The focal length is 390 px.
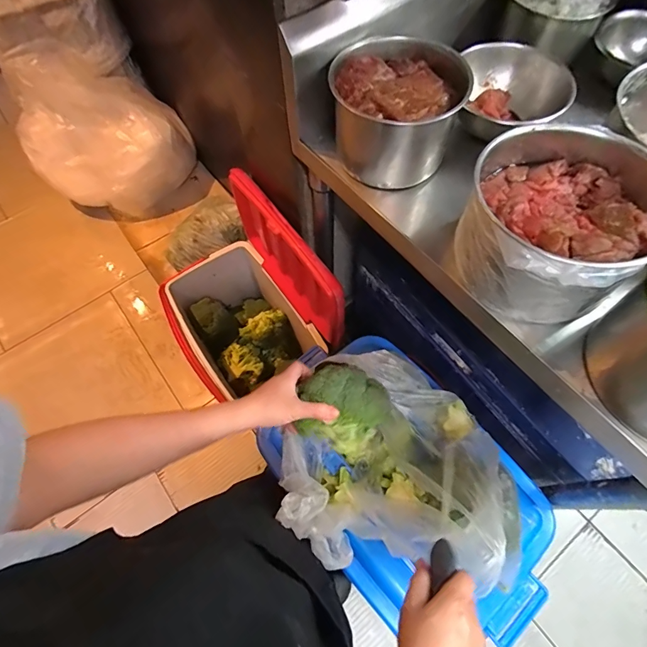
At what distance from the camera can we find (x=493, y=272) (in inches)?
16.58

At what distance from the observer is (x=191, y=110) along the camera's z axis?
5.061 ft

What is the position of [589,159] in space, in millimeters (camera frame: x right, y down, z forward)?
(307, -189, 455)

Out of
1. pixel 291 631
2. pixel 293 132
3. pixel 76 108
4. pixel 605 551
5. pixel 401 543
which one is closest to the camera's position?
pixel 291 631

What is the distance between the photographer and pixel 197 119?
1.557 metres

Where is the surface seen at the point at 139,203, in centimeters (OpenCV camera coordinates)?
(-72.7, -47.4, 155.9)

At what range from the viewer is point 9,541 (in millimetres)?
192

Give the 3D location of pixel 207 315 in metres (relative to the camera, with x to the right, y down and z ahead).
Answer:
(-0.336, -0.023, 1.143)

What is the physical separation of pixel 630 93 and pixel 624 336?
32.7 centimetres

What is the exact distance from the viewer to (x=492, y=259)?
1.360ft

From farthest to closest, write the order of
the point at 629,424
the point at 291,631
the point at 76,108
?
the point at 76,108 > the point at 629,424 > the point at 291,631

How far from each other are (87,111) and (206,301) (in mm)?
741

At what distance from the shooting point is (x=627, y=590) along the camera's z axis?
1044mm

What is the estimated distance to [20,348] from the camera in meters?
1.389

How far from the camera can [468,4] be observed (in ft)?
2.004

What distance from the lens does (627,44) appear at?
64.1cm

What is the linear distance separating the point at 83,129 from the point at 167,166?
0.272 m

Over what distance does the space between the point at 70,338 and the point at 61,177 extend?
61.7 cm

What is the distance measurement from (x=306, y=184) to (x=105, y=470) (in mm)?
537

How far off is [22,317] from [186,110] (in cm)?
99.9

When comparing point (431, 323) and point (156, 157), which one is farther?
point (156, 157)

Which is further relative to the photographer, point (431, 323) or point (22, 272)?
point (22, 272)

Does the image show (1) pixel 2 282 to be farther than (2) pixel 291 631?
Yes
